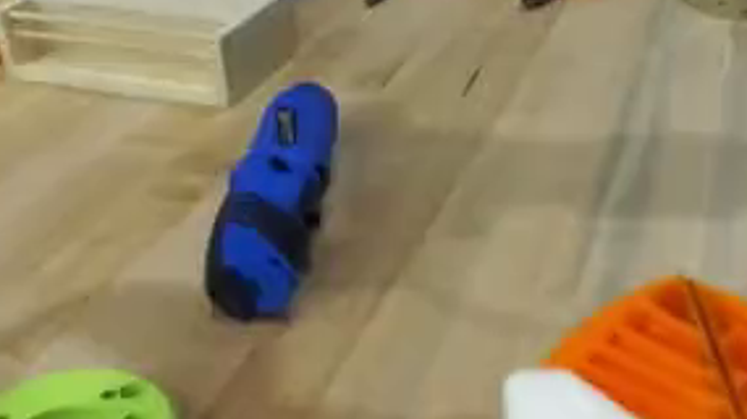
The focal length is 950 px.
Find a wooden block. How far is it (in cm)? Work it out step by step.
Pixel: (171, 37)
Endpoints: (1, 18), (293, 50)
Size in pixels = √((293 - 1)² + (50 - 18)²) = 294 px
Real size ≈ 21.0 cm
Depth = focal length · real size / size in pixels = 950 · 21.0 / 294 = 67.9 cm
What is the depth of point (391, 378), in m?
0.423
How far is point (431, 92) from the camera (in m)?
0.680
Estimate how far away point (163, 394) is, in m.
0.414
